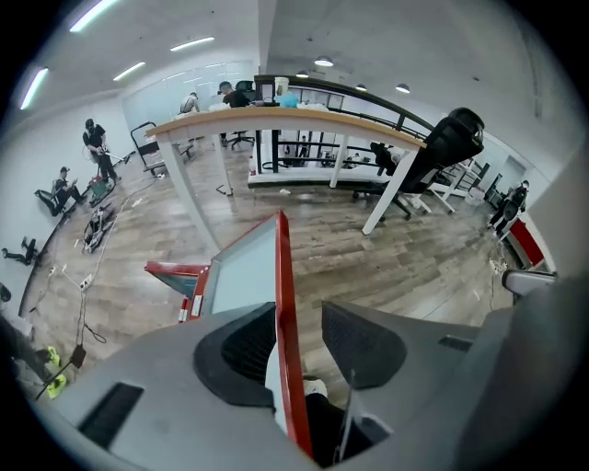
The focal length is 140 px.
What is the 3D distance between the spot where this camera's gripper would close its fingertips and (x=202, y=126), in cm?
54.6

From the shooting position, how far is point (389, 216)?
1.28 meters

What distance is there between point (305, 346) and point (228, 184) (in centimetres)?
138.3

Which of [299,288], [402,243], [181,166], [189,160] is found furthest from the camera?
[189,160]

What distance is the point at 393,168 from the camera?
96.2 centimetres

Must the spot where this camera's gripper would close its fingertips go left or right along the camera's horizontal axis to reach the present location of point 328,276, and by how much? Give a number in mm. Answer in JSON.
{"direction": "right", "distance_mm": 178}

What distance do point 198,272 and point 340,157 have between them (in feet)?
4.80

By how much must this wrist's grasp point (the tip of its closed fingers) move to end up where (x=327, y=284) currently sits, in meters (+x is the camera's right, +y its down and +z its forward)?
(0.167, 0.238, 0.682)

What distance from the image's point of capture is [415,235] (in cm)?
115.3

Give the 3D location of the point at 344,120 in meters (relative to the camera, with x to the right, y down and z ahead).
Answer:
(0.167, -0.414, 0.400)

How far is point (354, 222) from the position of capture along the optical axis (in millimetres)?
1169

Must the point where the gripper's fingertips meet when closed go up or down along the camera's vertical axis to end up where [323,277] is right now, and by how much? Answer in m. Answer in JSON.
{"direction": "down", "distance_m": 0.201}

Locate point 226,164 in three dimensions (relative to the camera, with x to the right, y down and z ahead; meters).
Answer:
(-1.029, -1.041, 1.773)

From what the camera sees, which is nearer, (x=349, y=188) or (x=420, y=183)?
(x=420, y=183)

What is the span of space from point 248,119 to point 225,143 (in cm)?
291.7

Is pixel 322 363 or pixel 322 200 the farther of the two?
pixel 322 200

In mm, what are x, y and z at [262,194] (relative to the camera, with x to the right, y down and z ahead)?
(-343, -404, 1317)

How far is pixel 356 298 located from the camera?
0.75m

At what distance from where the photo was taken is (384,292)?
0.77 m

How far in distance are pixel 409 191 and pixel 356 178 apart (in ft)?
2.25

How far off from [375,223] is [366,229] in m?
0.09

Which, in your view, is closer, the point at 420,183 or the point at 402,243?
the point at 420,183

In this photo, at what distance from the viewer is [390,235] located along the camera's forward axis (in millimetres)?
1113

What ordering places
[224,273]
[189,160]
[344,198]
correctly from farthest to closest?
[189,160]
[344,198]
[224,273]

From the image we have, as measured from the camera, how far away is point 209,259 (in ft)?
2.69

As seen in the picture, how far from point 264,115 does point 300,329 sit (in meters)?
0.90

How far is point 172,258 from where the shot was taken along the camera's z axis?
30.75 inches
